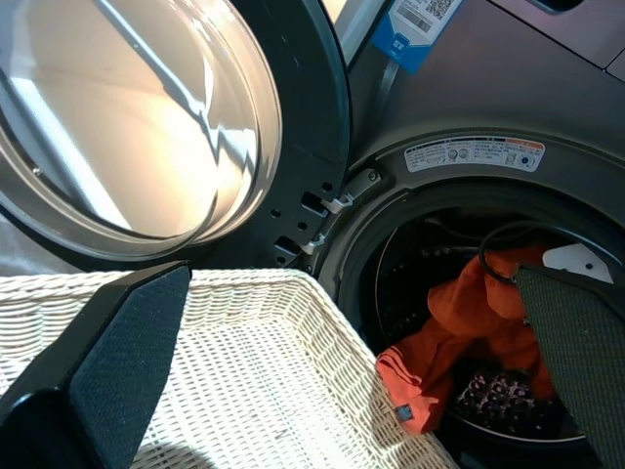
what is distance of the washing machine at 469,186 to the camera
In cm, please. 35.1 centimeters
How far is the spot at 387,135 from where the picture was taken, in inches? 15.0 inches
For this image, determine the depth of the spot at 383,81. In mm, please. 367 millimeters
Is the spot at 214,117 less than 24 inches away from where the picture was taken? yes
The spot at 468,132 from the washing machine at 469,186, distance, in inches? 1.9 inches
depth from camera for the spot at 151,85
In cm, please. 32.3 centimeters
